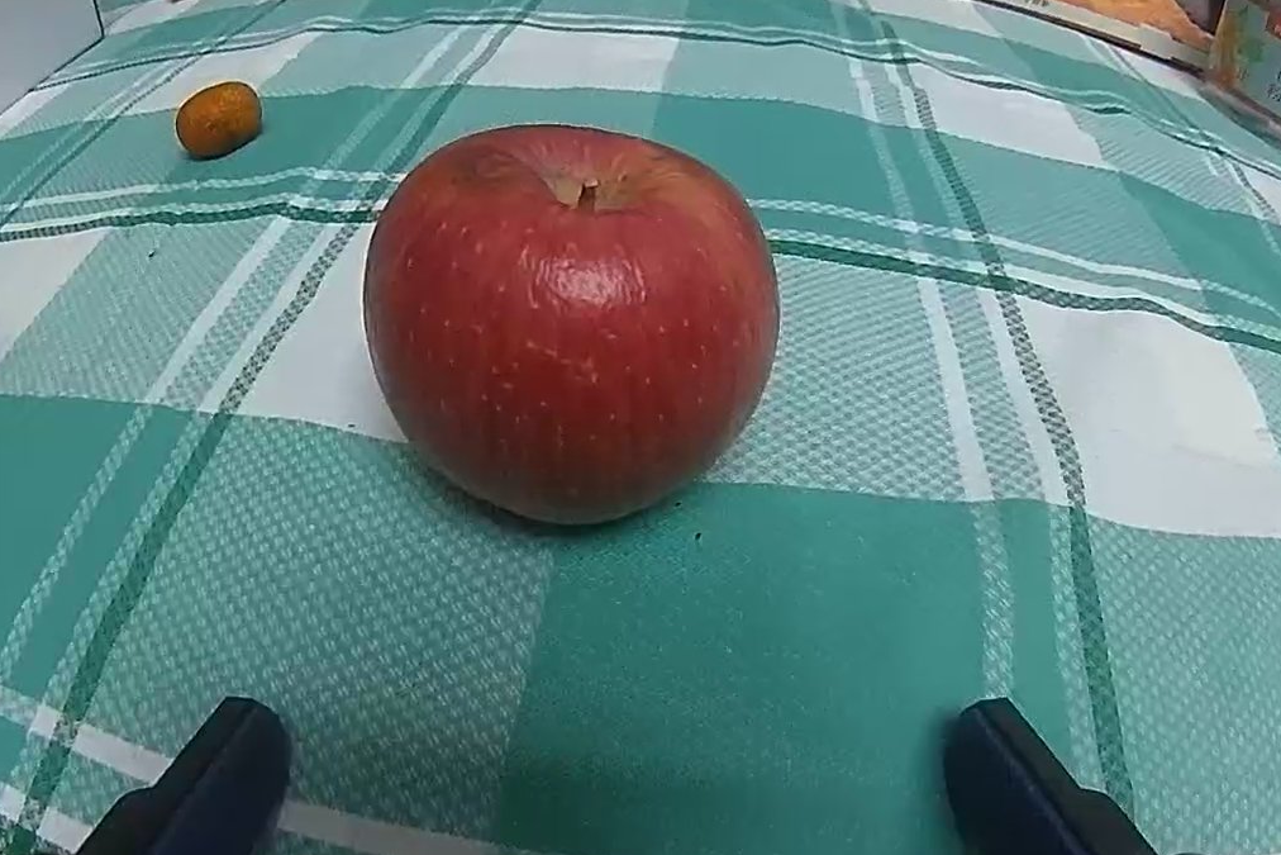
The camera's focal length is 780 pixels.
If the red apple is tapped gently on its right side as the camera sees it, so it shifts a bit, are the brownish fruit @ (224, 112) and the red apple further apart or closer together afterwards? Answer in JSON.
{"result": "closer together"}
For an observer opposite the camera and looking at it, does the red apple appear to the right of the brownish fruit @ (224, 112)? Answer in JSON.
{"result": "no"}
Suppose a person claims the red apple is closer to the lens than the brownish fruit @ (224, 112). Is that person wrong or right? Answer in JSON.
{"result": "right"}
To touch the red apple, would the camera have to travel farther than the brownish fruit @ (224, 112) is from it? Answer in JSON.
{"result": "no"}
